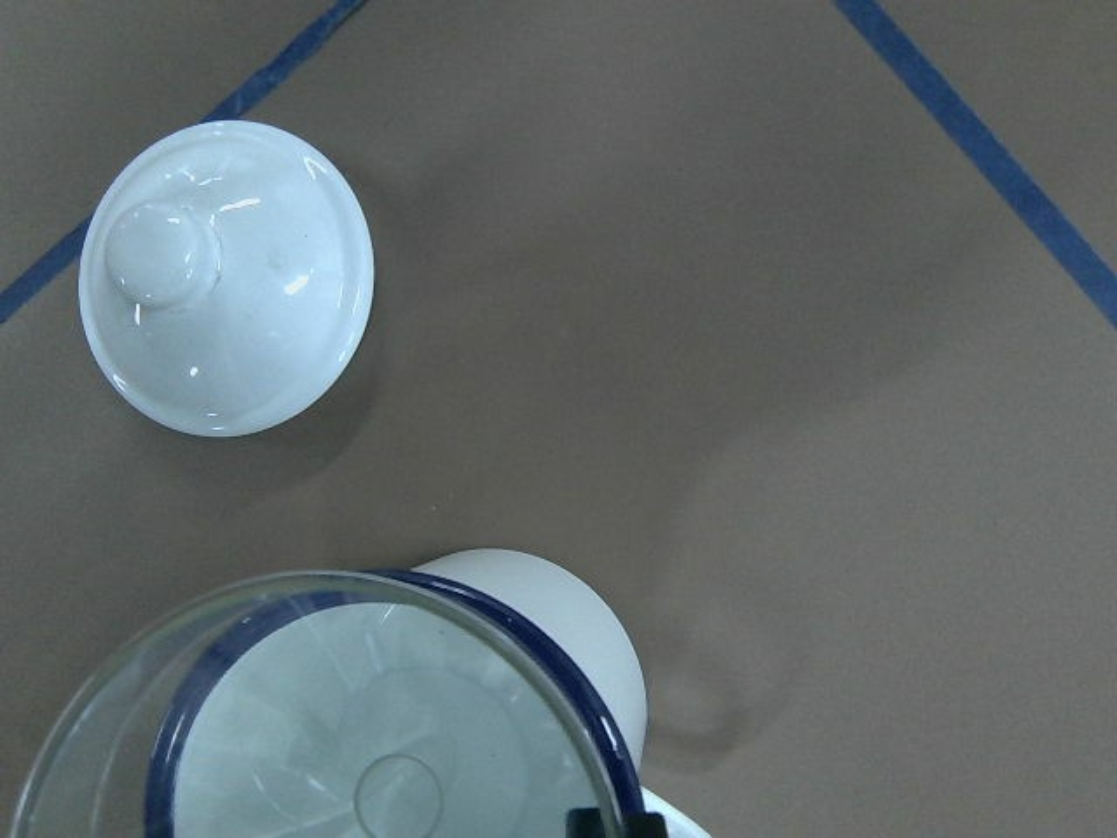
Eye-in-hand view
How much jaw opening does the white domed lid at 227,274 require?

9.7 centimetres

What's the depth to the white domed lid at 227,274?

24.9 centimetres

